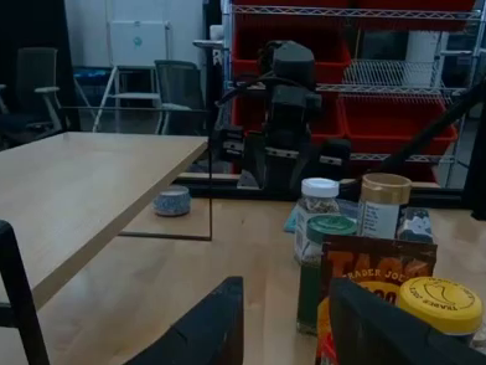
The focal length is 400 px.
Q: From the camera's view, would pushing the white lid located at (321,188) on its right side make it slide toward the yellow lid located at (438,299)?
A: no
Q: Which of the white lid located at (321,188) or the yellow lid located at (438,299) could a straight wire from the camera reach only using the longer length?
A: the white lid
Q: After rotating the picture half a turn, is the yellow lid located at (438,299) on the right or left of the white lid located at (321,188)?
A: left
Q: Suppose the planner flips the frame vertically. Which side, left or right, holds the green lid located at (339,225)?
A: right
Q: Suppose both were swapped for identical balls at the same spots. Which ball would appear tinier, the white lid located at (321,188) or the yellow lid located at (438,299)?
A: the white lid
